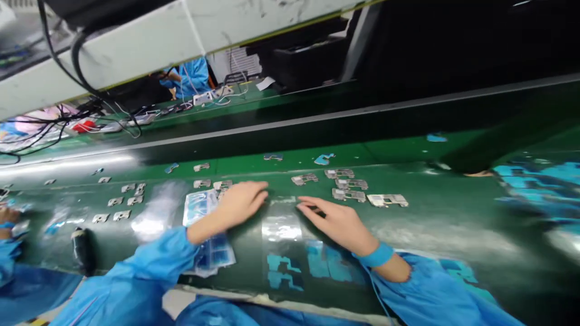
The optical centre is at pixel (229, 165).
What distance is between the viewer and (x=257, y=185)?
34.5 centimetres

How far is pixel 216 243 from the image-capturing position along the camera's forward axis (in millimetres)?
369

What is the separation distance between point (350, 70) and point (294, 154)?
67.2cm

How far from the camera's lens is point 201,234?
0.979 feet

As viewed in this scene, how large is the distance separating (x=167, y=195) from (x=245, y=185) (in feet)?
1.109

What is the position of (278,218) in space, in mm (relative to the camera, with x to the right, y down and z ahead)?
(130, 186, 381)

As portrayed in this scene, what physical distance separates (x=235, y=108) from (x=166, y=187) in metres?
0.730

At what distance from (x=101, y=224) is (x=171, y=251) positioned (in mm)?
465

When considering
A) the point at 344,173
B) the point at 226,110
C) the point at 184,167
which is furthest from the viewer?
the point at 226,110

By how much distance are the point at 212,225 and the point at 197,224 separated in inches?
1.41

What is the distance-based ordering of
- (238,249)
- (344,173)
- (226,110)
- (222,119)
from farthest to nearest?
(222,119)
(226,110)
(344,173)
(238,249)

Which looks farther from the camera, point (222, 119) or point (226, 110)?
point (222, 119)

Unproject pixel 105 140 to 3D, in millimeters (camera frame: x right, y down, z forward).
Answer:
(-1111, -297, 1288)

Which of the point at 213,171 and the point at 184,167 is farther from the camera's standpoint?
the point at 184,167

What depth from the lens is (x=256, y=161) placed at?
1.746 ft

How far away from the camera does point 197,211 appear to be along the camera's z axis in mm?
443

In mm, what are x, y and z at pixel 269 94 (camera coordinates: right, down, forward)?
(238, -570, 874)

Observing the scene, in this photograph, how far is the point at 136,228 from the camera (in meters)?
0.483

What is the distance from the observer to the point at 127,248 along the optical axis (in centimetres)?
44.0

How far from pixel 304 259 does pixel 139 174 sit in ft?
2.403

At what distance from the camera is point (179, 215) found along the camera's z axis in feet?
1.511

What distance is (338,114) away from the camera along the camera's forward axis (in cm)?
57.6
